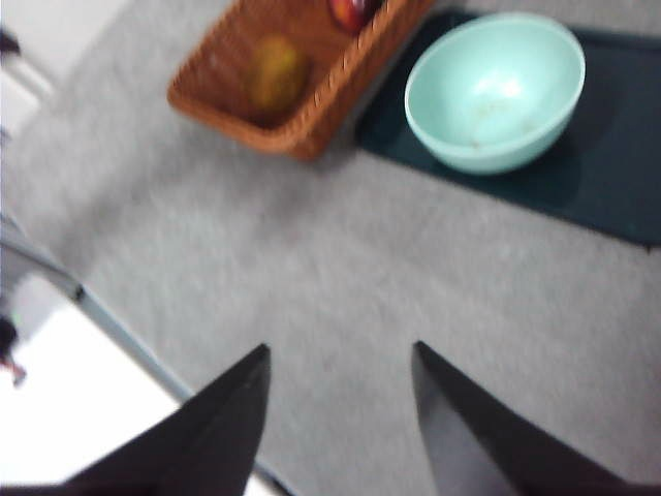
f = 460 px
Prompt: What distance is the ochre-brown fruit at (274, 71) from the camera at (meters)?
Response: about 0.434 meters

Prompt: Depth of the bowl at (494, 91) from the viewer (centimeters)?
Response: about 38.5 centimeters

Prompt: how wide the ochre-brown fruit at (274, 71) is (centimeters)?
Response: about 5.4 centimeters

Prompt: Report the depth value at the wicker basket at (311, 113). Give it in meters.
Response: about 0.377 meters

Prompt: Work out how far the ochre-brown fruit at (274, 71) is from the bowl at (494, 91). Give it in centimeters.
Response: about 19.7 centimeters

